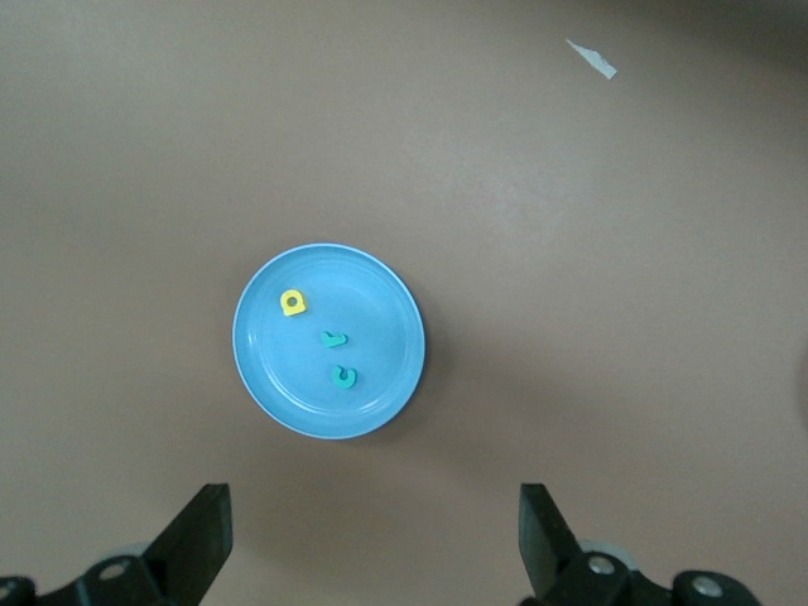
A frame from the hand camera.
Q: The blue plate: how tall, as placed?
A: 2.2 cm.
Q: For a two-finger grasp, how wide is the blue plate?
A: 19.8 cm.
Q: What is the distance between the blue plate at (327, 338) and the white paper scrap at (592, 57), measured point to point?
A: 36.8 cm.
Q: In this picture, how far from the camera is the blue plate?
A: 50.4 cm.
